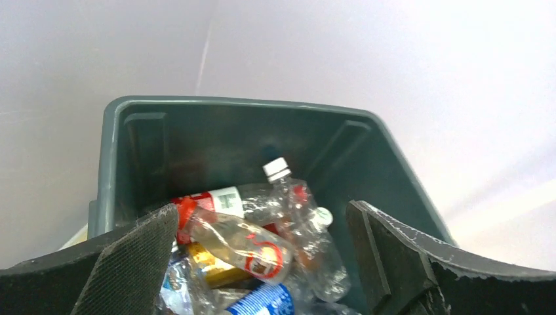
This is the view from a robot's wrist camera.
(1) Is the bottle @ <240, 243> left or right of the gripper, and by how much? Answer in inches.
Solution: Left by 1.7 inches
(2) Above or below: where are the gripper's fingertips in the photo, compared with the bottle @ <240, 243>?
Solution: Above
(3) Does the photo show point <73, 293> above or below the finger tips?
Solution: Below
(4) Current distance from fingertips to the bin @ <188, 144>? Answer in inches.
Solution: Roughly 7.7 inches
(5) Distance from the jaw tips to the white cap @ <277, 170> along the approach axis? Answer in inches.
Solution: Roughly 6.2 inches
